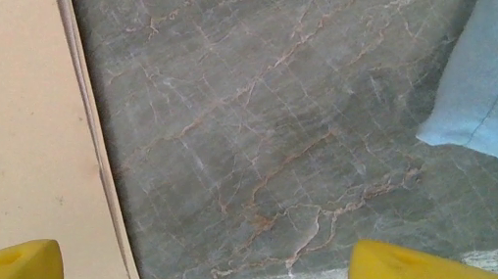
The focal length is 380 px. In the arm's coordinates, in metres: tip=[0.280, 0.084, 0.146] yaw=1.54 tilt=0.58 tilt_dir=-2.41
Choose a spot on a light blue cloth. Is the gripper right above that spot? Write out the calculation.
Light blue cloth: pixel (472, 116)
Spot straight below the gripper: (302, 166)
Error right in the image ≈ 0.070 m
Error up in the image ≈ 0.031 m
Image right, in the arm's axes = (cos(yaw), sin(yaw)) = (cos(1.54), sin(1.54)) = (0.031, 1.000)
Image up, in the arm's axes = (-sin(yaw), cos(yaw)) = (-1.000, 0.031)
Move = error right · image right + error up · image up = 0.070 · (0.031, 1.000) + 0.031 · (-1.000, 0.031) = (-0.029, 0.071) m
Target = tip + move = (0.280, 0.084) + (-0.029, 0.071) = (0.251, 0.155) m
Distance to move = √((-0.029)² + 0.071²) = 0.077 m
Lined up (within 0.02 m)? 0.077 ≥ 0.02, so no
